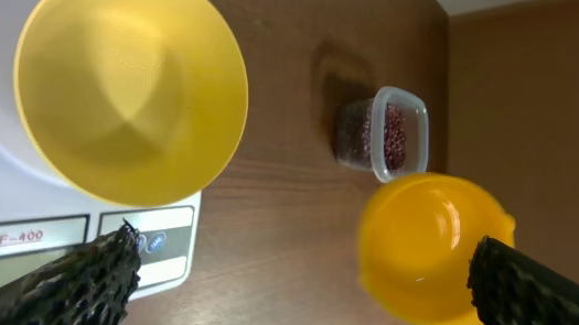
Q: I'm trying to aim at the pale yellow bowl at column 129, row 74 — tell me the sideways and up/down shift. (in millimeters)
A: left: 107; up: 8
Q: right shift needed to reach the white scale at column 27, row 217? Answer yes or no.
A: no
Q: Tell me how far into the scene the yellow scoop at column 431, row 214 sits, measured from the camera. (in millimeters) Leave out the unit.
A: 166
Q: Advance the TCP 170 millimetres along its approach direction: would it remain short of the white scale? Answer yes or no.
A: no
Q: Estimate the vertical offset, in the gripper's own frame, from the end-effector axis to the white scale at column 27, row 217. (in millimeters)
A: down: 52
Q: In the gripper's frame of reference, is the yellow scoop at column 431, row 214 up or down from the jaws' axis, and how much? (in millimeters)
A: down: 36
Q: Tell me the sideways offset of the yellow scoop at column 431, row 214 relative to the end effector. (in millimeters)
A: right: 57
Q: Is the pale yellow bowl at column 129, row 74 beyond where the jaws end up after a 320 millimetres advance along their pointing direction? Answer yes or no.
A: no
